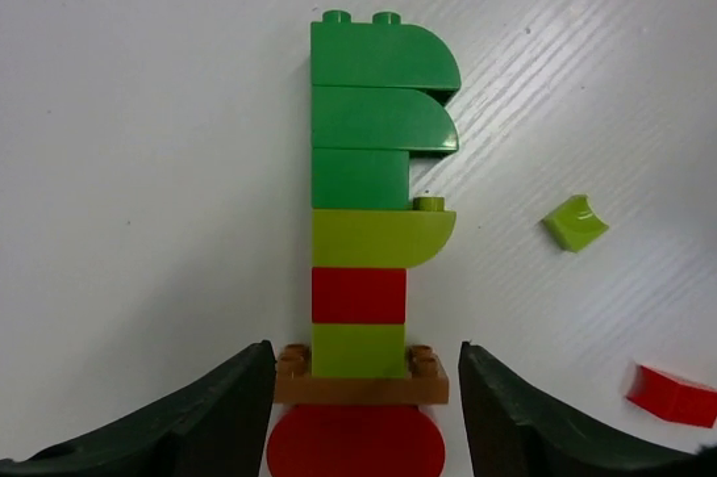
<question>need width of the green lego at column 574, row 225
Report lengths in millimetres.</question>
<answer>17</answer>
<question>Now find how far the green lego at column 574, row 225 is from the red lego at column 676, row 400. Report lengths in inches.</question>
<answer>3.1</answer>
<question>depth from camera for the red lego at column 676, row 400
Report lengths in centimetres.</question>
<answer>19.6</answer>
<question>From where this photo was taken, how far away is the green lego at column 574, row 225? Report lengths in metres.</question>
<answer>0.192</answer>
